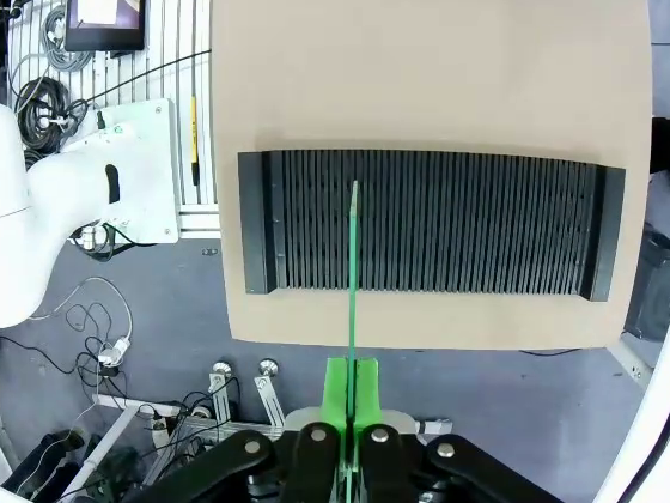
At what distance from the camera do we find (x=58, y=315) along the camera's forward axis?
1.74 m

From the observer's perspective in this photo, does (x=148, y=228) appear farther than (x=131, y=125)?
Yes

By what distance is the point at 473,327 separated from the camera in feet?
1.87

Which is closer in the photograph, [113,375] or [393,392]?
[393,392]

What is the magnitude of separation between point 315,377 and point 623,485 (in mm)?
1224

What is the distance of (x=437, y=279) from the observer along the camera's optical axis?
1.760 ft

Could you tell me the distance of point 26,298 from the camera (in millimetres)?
383

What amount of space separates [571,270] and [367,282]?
10.80 inches

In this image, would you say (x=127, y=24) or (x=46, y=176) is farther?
(x=127, y=24)

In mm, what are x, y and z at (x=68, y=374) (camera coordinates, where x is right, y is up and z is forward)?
(-1363, -611, 1831)

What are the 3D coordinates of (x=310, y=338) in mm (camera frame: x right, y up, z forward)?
(-35, -123, 598)

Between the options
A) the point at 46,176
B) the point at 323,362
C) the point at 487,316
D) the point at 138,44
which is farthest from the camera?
the point at 323,362

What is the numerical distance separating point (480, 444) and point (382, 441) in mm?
1886

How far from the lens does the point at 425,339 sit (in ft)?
1.91

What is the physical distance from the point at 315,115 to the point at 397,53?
0.13 meters

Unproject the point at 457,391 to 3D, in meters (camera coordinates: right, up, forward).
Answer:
(0.497, -0.562, 1.625)

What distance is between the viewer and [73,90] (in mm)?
667

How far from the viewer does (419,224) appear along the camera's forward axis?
0.52m

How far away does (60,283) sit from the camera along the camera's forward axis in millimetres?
1683

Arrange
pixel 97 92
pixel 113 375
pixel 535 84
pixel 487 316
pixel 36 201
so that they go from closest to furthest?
pixel 36 201 < pixel 535 84 < pixel 487 316 < pixel 97 92 < pixel 113 375

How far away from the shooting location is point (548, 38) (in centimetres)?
45.4

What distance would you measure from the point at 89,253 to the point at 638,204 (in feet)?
2.95

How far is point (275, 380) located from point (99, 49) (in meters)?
1.40
